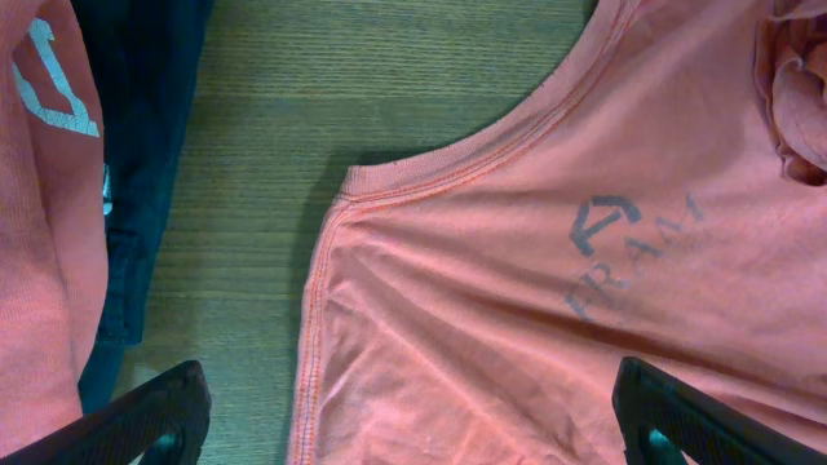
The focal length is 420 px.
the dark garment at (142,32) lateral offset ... 11.0cm to the left
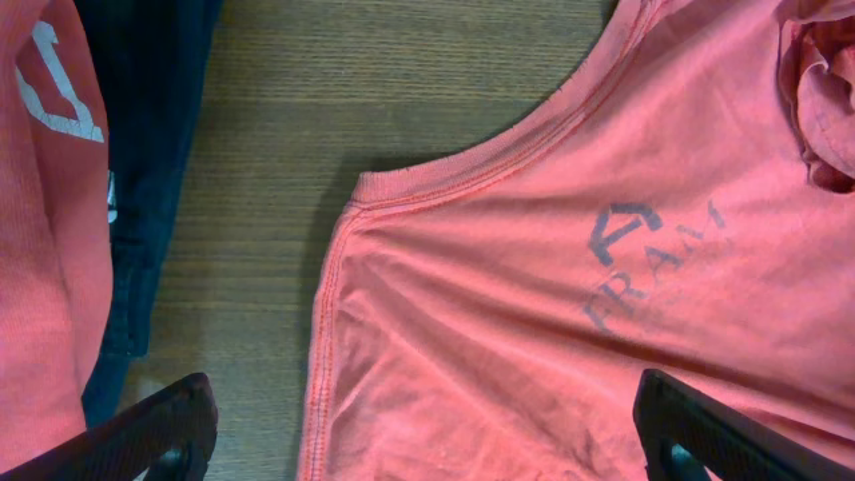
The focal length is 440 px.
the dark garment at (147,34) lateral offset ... 11.0cm to the left
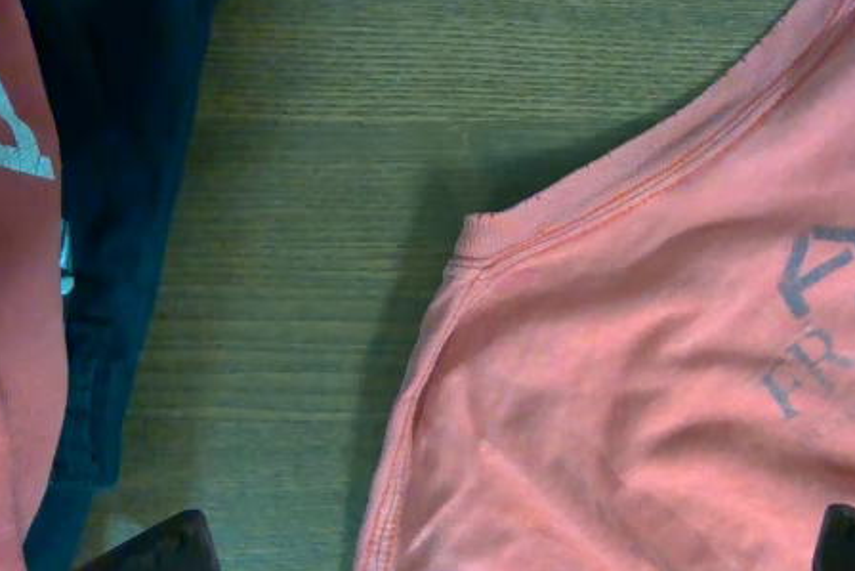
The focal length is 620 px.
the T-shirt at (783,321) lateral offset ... 9.9cm to the right
